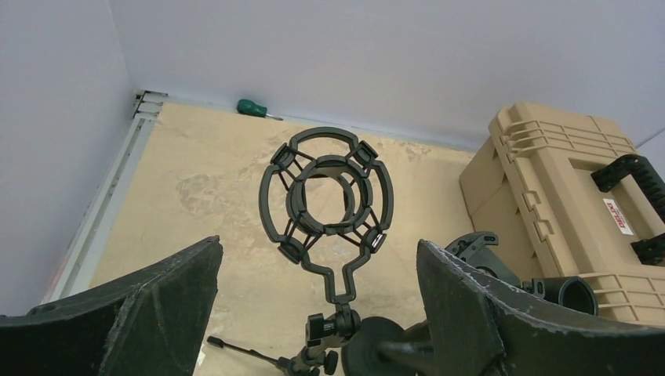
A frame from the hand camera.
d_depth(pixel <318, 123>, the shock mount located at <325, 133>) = 0.487m
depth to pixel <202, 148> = 0.611m
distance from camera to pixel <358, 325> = 0.217m
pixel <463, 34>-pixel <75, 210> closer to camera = pixel <75, 210>
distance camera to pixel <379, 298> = 0.530m
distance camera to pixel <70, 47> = 0.451m
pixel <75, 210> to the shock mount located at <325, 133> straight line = 0.467m
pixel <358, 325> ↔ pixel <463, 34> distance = 0.565m
